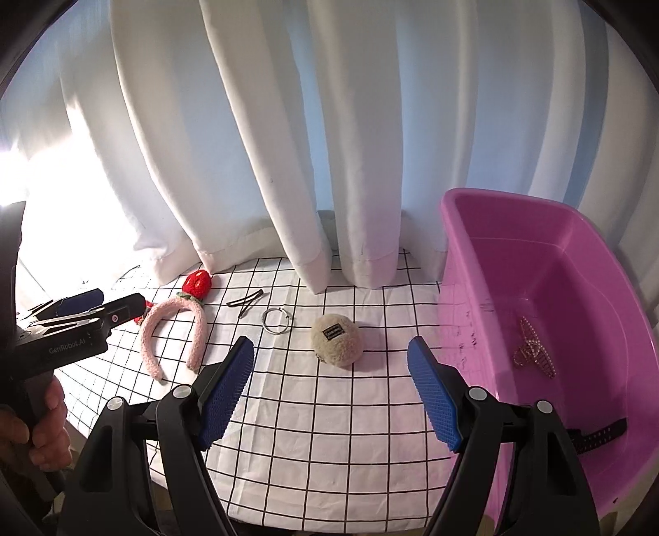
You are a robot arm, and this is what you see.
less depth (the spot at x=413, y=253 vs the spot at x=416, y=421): The spot at x=416, y=421.
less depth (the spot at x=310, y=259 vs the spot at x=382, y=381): The spot at x=382, y=381.
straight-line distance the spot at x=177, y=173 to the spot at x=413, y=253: 40.5 centimeters.
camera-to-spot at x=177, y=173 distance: 29.0 centimeters.
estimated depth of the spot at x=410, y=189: 34.5 centimeters.
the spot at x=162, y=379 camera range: 31.9 centimeters.
